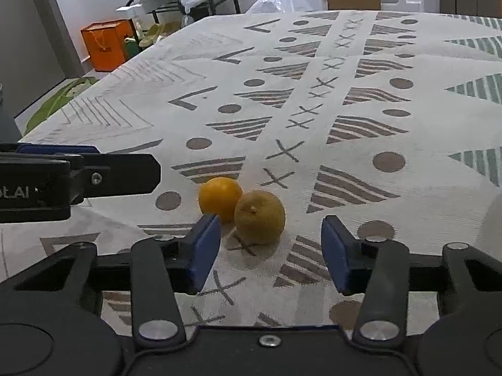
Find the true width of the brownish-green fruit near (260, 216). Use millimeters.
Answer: 25mm
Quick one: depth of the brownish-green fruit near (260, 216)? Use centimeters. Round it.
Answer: 18cm
